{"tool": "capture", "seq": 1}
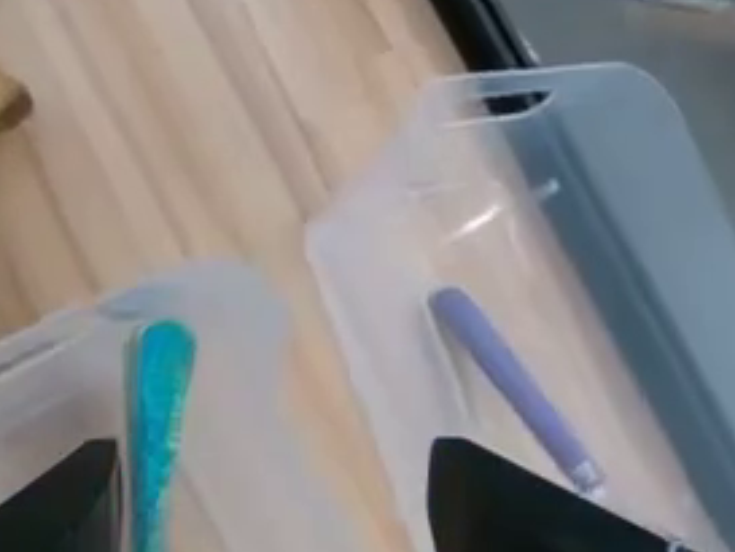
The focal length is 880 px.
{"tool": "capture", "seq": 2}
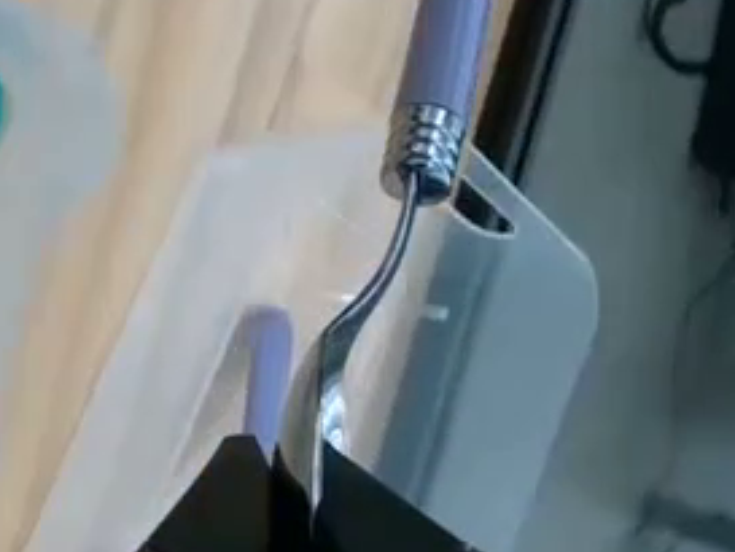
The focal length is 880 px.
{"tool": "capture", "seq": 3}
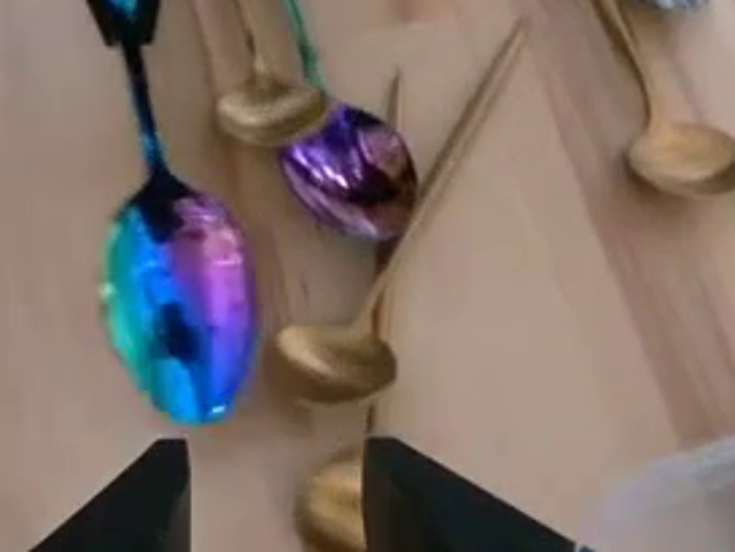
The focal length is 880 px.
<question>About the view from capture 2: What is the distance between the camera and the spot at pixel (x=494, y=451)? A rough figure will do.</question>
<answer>~0.34 metres.</answer>
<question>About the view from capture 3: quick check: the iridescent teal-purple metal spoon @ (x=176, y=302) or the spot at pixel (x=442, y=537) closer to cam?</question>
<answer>The spot at pixel (x=442, y=537).</answer>
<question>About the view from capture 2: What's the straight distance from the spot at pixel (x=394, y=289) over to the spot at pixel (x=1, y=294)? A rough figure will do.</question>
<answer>~0.17 metres.</answer>
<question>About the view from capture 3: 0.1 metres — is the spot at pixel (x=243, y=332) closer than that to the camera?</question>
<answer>No.</answer>
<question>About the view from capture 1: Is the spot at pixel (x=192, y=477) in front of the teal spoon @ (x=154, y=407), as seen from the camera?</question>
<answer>No.</answer>
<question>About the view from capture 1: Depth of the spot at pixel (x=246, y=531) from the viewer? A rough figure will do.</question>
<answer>~0.29 metres.</answer>
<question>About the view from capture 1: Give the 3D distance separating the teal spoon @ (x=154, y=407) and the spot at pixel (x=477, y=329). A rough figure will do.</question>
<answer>~0.16 metres.</answer>
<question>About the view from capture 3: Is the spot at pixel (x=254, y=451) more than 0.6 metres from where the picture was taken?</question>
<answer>No.</answer>
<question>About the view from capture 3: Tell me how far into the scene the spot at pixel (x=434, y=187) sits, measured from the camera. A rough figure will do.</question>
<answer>~0.31 metres.</answer>
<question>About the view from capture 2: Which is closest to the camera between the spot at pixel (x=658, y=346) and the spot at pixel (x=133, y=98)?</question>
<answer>The spot at pixel (x=133, y=98).</answer>
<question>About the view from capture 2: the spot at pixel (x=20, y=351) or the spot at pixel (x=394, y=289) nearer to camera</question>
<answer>The spot at pixel (x=20, y=351).</answer>
